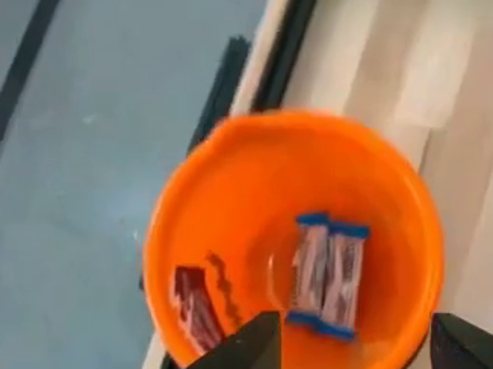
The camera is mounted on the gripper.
approach-axis distance from the fingertips to the round orange plastic basket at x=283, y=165 (cm): 22.8
required lateral move for the round orange plastic basket: left
